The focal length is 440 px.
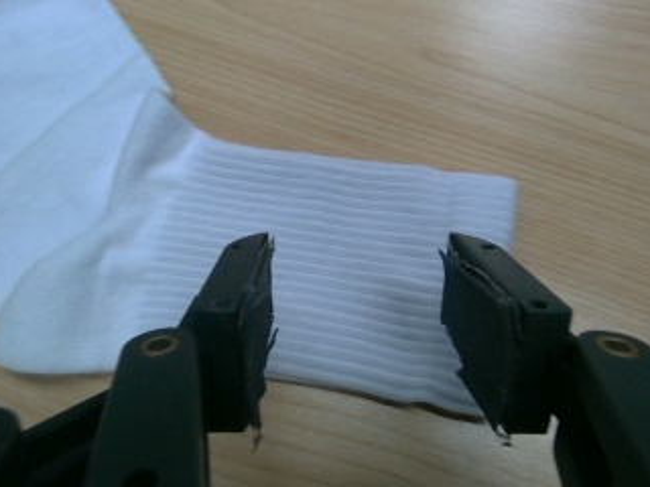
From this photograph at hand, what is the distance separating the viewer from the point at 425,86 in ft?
0.532

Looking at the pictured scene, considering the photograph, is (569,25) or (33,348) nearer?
(33,348)

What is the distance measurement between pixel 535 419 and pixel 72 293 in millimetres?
128

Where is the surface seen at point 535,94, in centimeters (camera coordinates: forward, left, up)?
(16.0, -7.6, 5.4)

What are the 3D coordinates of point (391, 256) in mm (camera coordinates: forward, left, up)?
(136, -20, -4)

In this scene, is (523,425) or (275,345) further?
(275,345)

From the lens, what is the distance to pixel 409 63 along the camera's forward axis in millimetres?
166

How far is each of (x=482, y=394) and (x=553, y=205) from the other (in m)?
0.087

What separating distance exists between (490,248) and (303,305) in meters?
0.059

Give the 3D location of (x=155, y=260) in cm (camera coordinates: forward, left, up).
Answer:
(13.7, 5.3, -0.5)

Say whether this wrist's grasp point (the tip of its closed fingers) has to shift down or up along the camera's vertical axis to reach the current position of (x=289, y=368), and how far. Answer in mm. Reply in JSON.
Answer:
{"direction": "down", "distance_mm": 28}

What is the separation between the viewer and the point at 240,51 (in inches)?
6.68

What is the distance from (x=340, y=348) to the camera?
4.94 inches

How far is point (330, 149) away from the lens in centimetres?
15.2

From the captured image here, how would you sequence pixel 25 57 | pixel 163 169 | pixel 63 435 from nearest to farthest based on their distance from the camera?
pixel 63 435 → pixel 163 169 → pixel 25 57

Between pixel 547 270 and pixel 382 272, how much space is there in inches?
1.98

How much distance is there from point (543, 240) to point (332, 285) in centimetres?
6.8

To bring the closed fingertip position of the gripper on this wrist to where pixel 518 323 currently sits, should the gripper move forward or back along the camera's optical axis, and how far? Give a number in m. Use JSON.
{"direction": "back", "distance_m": 0.042}

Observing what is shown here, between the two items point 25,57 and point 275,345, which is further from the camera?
point 25,57

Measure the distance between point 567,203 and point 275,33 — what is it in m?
0.124

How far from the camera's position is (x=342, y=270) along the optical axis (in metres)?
0.135

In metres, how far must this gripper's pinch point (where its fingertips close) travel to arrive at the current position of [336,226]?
0.031

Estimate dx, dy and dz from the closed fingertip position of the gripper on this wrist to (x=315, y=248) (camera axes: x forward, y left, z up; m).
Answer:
(0.026, 0.010, 0.005)

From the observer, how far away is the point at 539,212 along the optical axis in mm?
143

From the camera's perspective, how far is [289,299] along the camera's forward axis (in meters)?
0.131

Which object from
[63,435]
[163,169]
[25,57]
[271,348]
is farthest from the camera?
[25,57]

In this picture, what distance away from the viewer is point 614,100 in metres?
0.159
